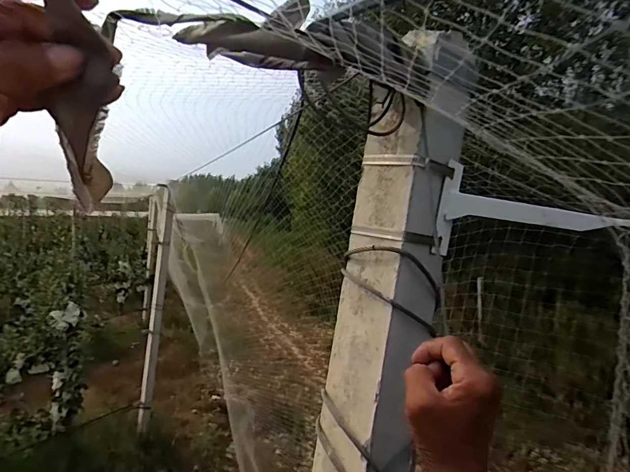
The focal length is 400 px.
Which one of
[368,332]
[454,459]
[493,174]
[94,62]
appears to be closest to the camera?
[94,62]

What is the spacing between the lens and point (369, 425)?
0.49 meters

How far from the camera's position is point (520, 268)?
23.30 inches

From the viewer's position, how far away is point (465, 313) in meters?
0.64

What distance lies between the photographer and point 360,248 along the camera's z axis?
520 millimetres

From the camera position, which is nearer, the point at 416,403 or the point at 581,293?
the point at 416,403

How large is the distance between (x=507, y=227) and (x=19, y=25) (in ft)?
2.02

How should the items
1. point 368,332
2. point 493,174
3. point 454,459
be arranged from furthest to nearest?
point 493,174 → point 368,332 → point 454,459

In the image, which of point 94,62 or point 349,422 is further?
point 349,422

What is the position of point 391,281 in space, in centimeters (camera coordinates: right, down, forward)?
(9.0, 5.4, 48.5)

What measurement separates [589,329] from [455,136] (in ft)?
0.92

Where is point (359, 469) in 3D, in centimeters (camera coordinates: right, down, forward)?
(5.3, 28.1, 48.8)

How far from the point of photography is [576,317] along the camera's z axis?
52.9cm

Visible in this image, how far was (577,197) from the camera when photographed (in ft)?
1.74

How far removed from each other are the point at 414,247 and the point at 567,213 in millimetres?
186

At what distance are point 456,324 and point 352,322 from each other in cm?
20.8

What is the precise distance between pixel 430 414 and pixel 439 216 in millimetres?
247

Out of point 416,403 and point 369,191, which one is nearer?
point 416,403

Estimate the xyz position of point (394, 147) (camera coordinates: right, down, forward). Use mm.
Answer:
(98, -110, 508)

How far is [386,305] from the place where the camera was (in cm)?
48.6

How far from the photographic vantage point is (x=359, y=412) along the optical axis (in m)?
0.50

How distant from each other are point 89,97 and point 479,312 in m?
0.58

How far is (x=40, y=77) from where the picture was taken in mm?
206
